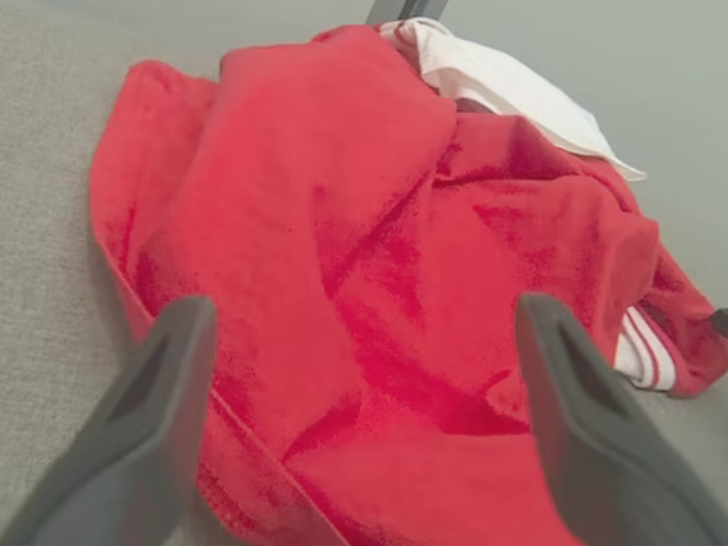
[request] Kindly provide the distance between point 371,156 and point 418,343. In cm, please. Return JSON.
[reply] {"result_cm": 6.8}
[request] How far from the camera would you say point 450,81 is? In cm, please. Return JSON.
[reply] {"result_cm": 35.3}
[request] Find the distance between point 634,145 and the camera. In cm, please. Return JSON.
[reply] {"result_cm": 85.9}
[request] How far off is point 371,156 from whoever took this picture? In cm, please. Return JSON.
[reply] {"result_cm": 25.9}
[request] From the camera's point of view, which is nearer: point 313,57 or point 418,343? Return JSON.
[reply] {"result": "point 418,343"}
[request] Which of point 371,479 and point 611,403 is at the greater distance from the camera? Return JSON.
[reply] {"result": "point 371,479"}
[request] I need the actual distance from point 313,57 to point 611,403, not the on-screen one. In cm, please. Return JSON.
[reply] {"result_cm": 23.5}
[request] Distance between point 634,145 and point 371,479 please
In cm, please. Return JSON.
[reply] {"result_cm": 77.1}
